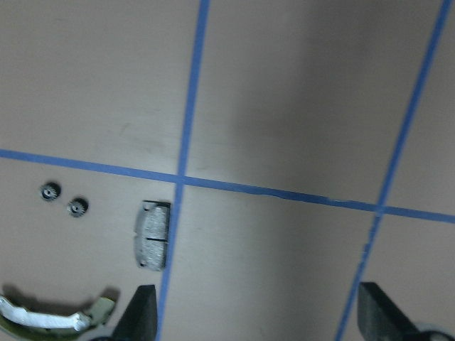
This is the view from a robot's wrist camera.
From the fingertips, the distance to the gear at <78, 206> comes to twelve inches.
